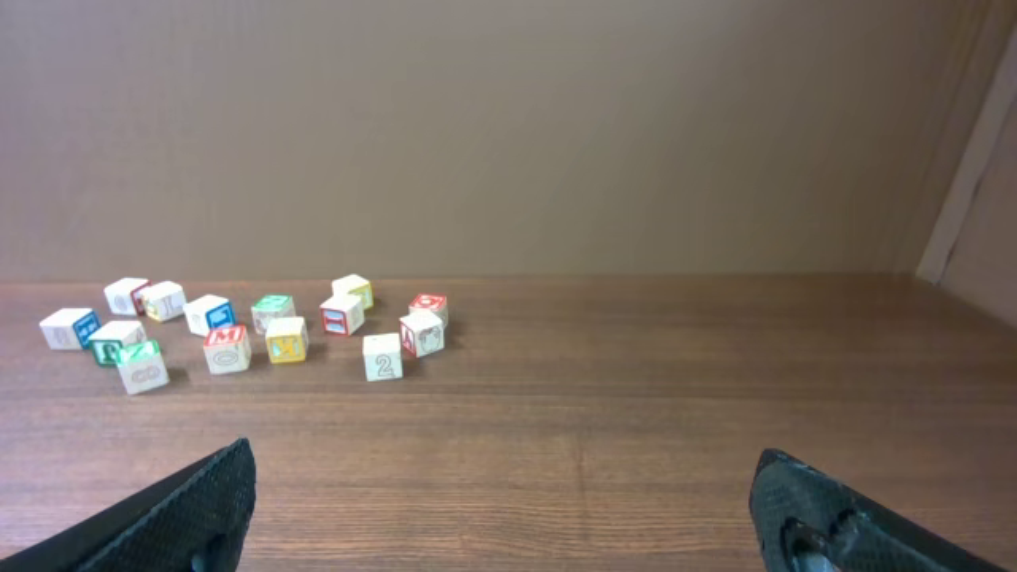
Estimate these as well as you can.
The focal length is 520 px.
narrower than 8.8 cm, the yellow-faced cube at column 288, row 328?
Yes.

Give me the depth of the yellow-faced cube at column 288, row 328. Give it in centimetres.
46.2 cm from the camera.

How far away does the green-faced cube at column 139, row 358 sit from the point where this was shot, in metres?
I'd say 0.416 m.

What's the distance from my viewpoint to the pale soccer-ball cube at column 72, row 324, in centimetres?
Looks like 47.1 cm.

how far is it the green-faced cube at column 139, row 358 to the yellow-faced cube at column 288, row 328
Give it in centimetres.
Looks like 11.5 cm.

